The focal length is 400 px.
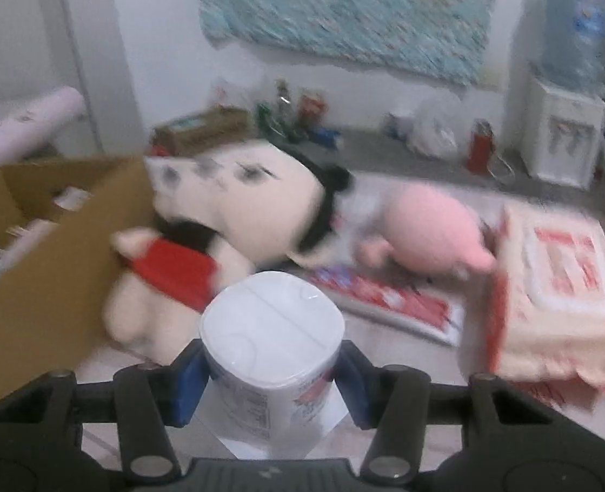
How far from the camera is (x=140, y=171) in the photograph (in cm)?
34.4

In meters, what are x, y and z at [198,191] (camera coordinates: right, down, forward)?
(-0.085, -0.045, 0.323)

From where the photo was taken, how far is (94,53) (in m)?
1.31

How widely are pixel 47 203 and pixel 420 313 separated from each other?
18.22 inches

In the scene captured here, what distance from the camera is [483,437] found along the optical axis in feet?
0.20

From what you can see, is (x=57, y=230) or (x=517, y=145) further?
(x=517, y=145)

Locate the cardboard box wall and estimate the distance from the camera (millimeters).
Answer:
(11, 300), 222 millimeters

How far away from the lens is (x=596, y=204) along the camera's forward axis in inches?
49.12

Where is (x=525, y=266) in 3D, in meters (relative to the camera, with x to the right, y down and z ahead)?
(0.185, 0.016, 0.297)

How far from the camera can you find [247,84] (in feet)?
5.51

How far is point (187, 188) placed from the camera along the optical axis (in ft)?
1.08

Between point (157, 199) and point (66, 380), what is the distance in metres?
0.30

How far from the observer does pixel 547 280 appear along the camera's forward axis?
0.28m

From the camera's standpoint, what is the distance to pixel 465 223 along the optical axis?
32.9 centimetres

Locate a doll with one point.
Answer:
(232, 214)

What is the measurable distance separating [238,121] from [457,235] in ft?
4.26

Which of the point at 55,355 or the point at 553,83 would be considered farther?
the point at 553,83

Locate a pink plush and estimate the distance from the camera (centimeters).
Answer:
(427, 224), 32.6 centimeters

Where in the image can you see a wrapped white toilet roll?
[271, 339]

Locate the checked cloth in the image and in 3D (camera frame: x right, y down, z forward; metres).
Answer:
(373, 339), at (0.057, 0.074, 0.311)

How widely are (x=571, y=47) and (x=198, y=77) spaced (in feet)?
5.19
